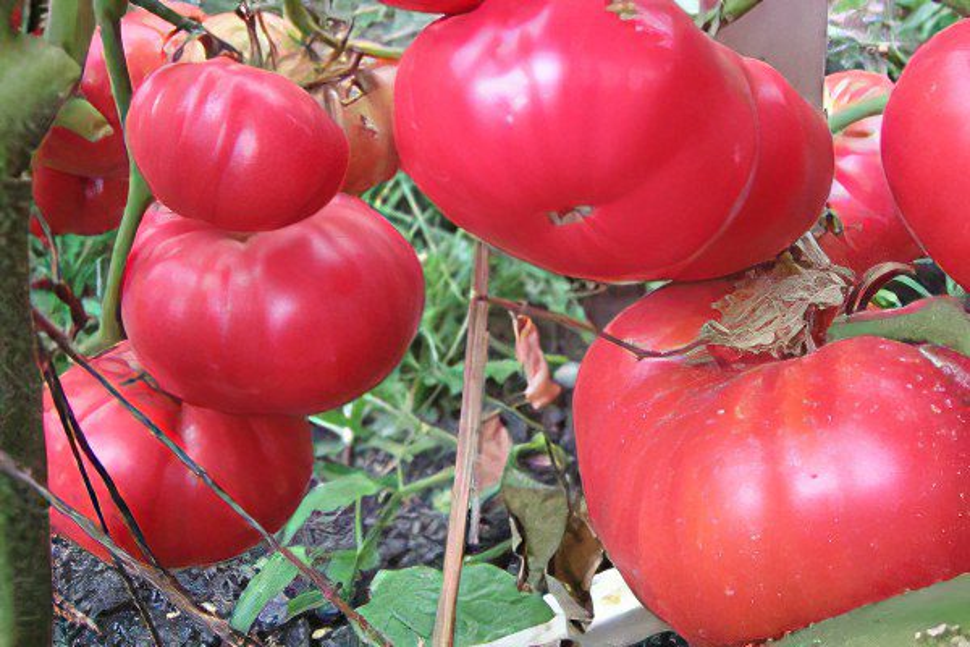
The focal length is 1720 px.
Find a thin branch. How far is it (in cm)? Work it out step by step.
Pixel: (586, 327)
Endpoints: (477, 296), (702, 345)
Apparent span = sqrt((702 - 477)^2 + (345 - 296)^2) = 230 px
Physical span ≈ 6.7 cm
Distance from the camera = focal length * physical span / apparent span = 1720 * 6.7 / 230 = 50.1 cm
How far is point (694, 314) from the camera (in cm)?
55.7
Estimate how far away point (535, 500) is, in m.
0.633
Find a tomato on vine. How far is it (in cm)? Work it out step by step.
Pixel: (164, 479)
Endpoints: (44, 431), (299, 498)
Apparent span = sqrt((299 - 44)^2 + (498 - 431)^2) = 264 px
Physical span ≈ 9.4 cm
Distance from the camera = focal length * physical span / apparent span = 1720 * 9.4 / 264 = 61.2 cm
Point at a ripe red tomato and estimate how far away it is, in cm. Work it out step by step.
Pixel: (274, 308)
Endpoints: (125, 314), (422, 301)
Apparent span = sqrt((422 - 125)^2 + (314 - 301)^2) = 297 px
Physical span ≈ 9.9 cm
Distance from the camera = focal length * physical span / apparent span = 1720 * 9.9 / 297 = 57.3 cm
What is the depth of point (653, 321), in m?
0.562
